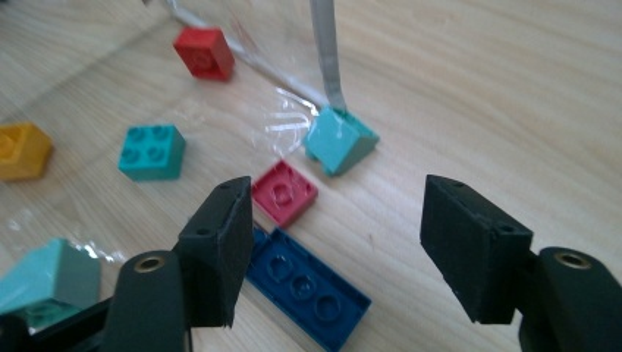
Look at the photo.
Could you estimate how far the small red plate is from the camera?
Roughly 0.192 meters.
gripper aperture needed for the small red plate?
Roughly 0.033 meters.
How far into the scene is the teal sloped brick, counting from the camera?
Roughly 0.188 meters.
